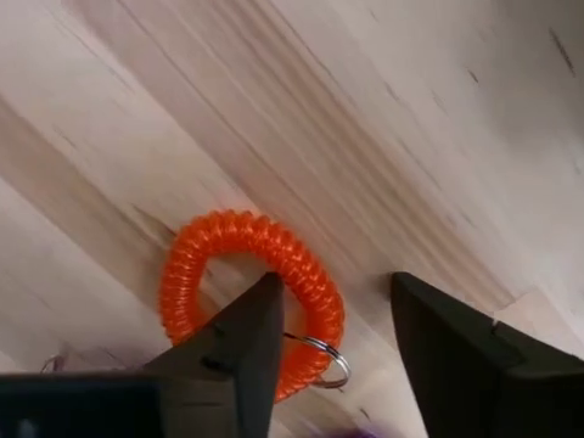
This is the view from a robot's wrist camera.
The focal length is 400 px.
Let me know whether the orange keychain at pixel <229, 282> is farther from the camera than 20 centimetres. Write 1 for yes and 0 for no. 0
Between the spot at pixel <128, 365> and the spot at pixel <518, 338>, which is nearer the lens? spot at pixel <518, 338>
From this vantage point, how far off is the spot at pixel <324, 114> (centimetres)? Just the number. 9.8
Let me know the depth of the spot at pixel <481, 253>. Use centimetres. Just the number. 11.0
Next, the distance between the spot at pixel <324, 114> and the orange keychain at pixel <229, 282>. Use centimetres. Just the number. 5.0
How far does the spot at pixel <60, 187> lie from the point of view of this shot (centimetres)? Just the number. 10.1
